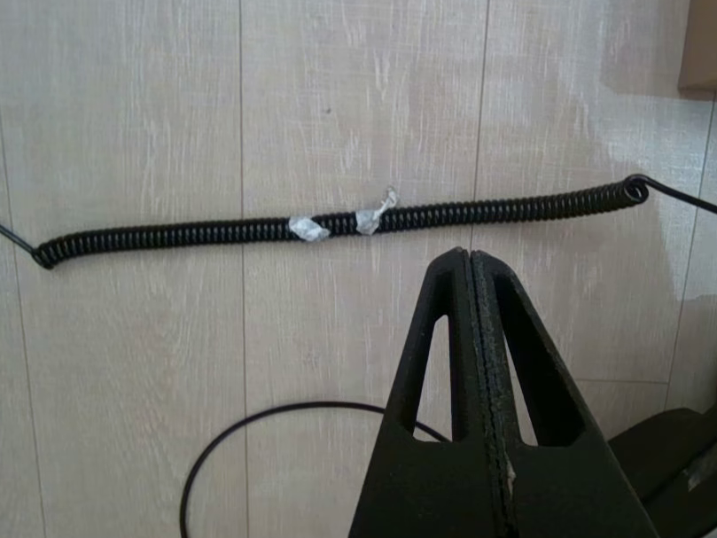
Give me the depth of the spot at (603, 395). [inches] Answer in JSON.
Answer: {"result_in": 20.6}
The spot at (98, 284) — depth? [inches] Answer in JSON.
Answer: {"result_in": 21.8}
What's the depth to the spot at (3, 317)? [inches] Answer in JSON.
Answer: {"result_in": 22.4}
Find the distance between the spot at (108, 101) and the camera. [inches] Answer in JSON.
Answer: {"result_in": 20.4}
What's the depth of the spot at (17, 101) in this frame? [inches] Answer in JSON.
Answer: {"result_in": 20.7}
